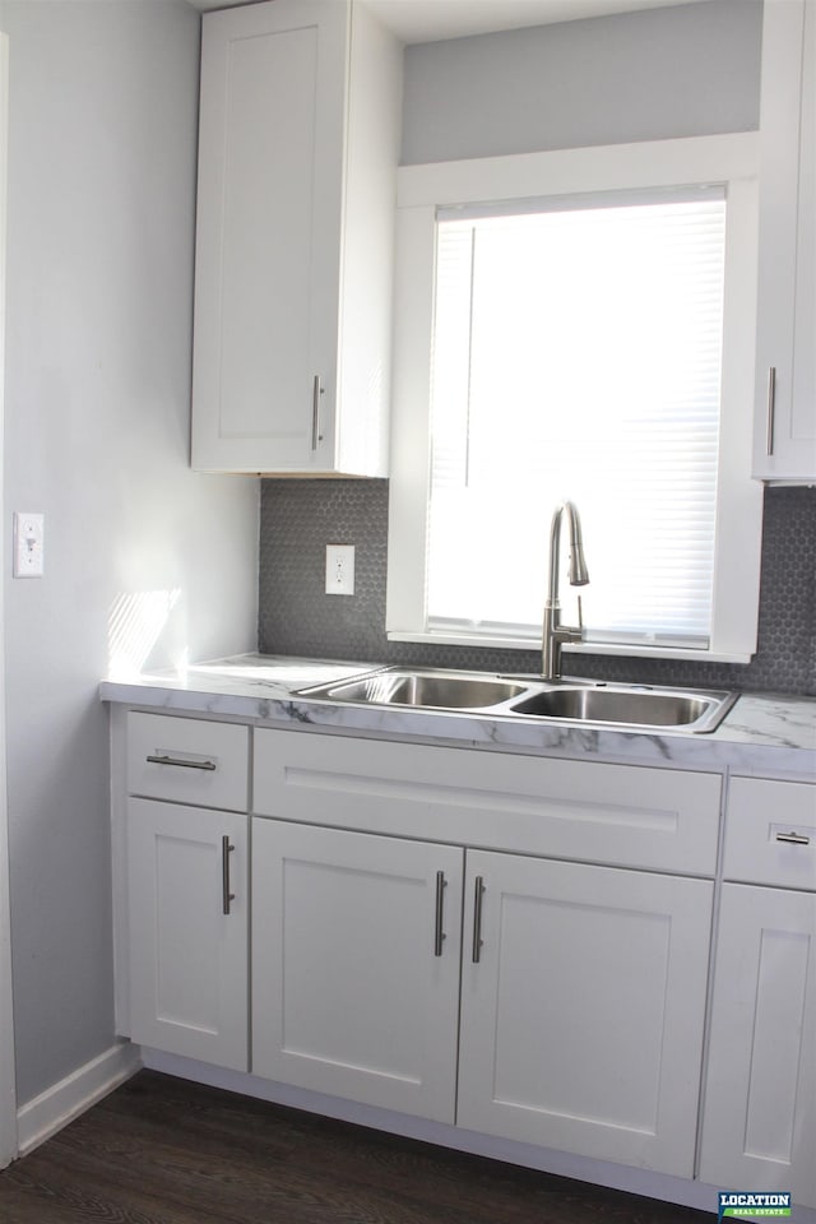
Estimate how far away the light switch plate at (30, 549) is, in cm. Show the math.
Edges: (29, 512), (28, 578)
Real span ≈ 12.6 cm
Apparent span = √((29 - 28)² + (578 - 512)²) = 66 px
Focal length ≈ 1040 px
Distance = focal length · real span / apparent span = 1040 · 12.6 / 66 = 198.5 cm
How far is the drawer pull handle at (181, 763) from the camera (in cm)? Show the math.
Edges: (146, 759), (216, 766)
Real span ≈ 14.8 cm
Apparent span = √((216 - 146)² + (766 - 759)²) = 70 px
Distance = focal length · real span / apparent span = 1040 · 14.8 / 70 = 219.9 cm
